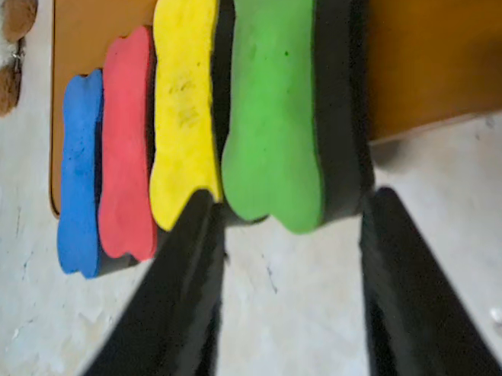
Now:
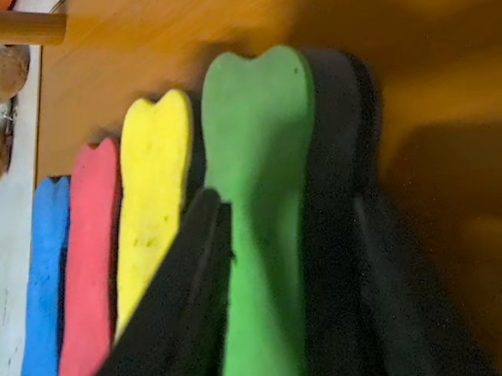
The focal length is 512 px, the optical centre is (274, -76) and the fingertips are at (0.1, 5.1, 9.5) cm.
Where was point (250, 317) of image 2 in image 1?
[273, 106]
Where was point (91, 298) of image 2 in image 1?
[128, 149]
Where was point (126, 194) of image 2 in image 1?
[160, 59]
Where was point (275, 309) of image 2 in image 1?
[291, 97]
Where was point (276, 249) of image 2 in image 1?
[294, 57]
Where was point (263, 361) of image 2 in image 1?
[283, 130]
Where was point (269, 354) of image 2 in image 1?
[287, 125]
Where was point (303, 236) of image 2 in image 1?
[314, 45]
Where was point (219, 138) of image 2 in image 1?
out of view
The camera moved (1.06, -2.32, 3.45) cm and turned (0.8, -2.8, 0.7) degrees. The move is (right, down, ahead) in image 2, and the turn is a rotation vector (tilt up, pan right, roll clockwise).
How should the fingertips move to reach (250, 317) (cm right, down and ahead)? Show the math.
Same point in image 1: (273, 106)
Lens distortion: small
Without the rotation = (273, 106) rotated by (-0.8, 2.8, -0.7) degrees = (300, 114)
Shift in y = 114 - 317 = -203 px
Pixels from centre = 114 - (-76) = 190 px
Depth = (focal length * move down - pixels from centre * move ahead) / shift = (512 * (-2.32) - 190 * 3.45) / (-203) = (-1187.84 - 655.5) / (-203) = -1843.34 / (-203) = 9.1 cm
Right of the camera ~ -0.4 cm
Down from the camera ~ 6.6 cm
Offset = (right, down, depth) - fingertips = (-0.4, 6.6, 9.1) - (0.1, 5.1, 9.5) = (-0.5, 1.5, -0.4) cm
If I closed now, would that point be between the fingertips? maybe
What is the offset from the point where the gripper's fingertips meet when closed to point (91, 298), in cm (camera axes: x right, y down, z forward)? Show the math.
Same point in image 1: (128, 149)
Lens distortion: small
Without the rotation = (128, 149) rotated by (-0.8, 2.8, -0.7) degrees = (157, 156)
Shift in y = 156 - 298 = -142 px
Pixels from centre = 156 - (-76) = 232 px
Depth = (focal length * move down - pixels from centre * move ahead) / shift = (512 * (-2.32) - 232 * 3.45) / (-142) = (-1187.84 - 800.4) / (-142) = -1988.24 / (-142) = 14.0 cm
Right of the camera ~ -5.1 cm
Down from the camera ~ 9.6 cm
Offset = (right, down, depth) - fingertips = (-5.1, 9.6, 14.0) - (0.1, 5.1, 9.5) = (-5.2, 4.5, 4.5) cm
If I closed now, would that point be between the fingertips? no
